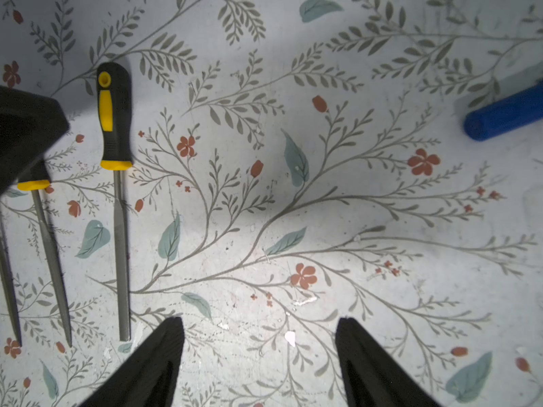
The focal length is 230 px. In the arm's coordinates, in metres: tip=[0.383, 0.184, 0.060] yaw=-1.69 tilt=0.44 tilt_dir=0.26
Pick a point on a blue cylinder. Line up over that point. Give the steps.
Blue cylinder: pixel (520, 107)
Where the gripper would land: (277, 279)
Gap right in the picture ≈ 0.116 m
Gap up in the picture ≈ 0.091 m
Picture right, in the arm's axes = (cos(yaw), sin(yaw)) = (cos(-1.69), sin(-1.69)) = (-0.119, -0.993)
Picture up, in the arm's axes = (-sin(yaw), cos(yaw)) = (0.993, -0.119)
Move = gap right × picture right + gap up × picture up = 0.116 × (-0.119, -0.993) + 0.091 × (0.993, -0.119) = (0.077, -0.126) m
Goal = tip + move = (0.383, 0.184) + (0.077, -0.126) = (0.460, 0.058) m
Distance to move = √(0.077² + (-0.126)²) = 0.148 m
Lined up to begin with (within 0.02 m)? 0.148 ≥ 0.02, so no
